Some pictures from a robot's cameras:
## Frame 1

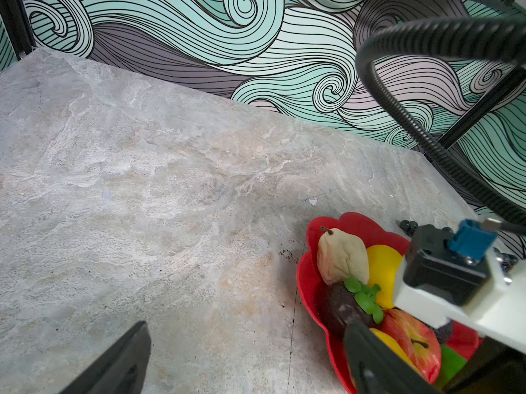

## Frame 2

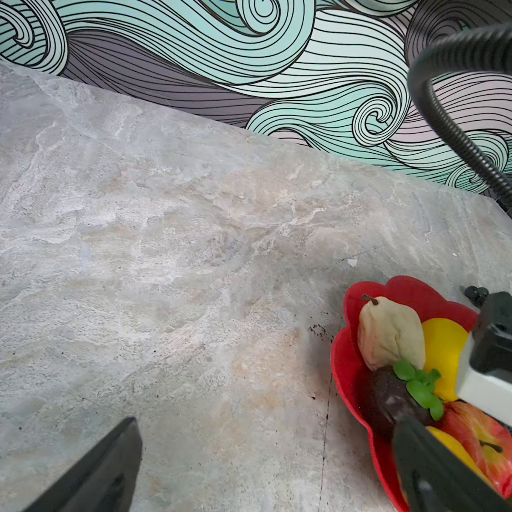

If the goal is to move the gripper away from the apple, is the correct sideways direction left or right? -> left
